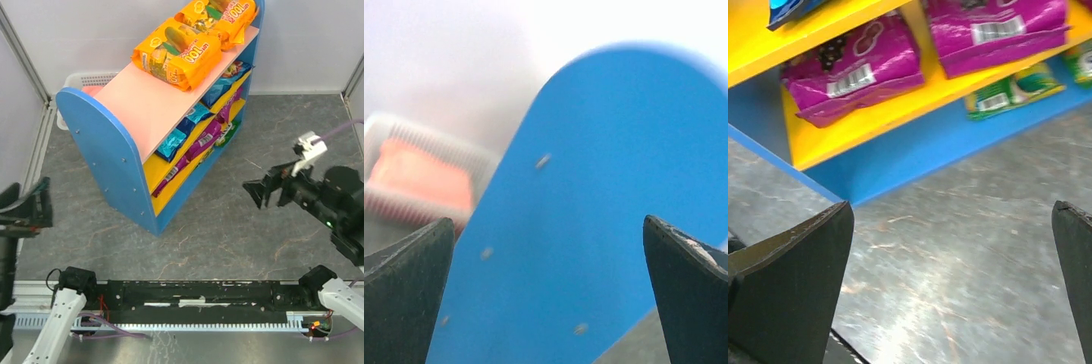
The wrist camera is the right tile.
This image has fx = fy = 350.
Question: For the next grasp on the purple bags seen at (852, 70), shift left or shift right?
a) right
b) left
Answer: b

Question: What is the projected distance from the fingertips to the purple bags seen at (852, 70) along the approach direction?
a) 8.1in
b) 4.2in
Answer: a

